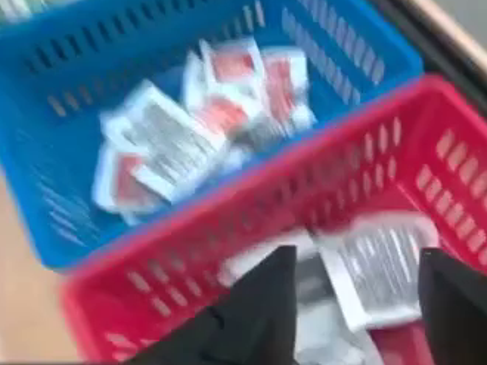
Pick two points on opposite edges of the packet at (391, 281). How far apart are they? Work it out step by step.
Real size ~ 4.6 cm
Endpoints: (370, 217), (405, 322)
Size in the image = sqrt((405 - 370)**2 + (322 - 217)**2) = 111 px
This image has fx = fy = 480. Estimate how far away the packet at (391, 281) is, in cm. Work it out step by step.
Depth = focal length * real size / size in the image = 480 * 4.6 / 111 = 19.9 cm
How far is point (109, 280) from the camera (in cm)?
15.2
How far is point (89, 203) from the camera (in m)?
0.210
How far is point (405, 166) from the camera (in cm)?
21.2
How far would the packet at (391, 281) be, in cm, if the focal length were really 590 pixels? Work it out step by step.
Depth = focal length * real size / size in the image = 590 * 4.6 / 111 = 24.5 cm
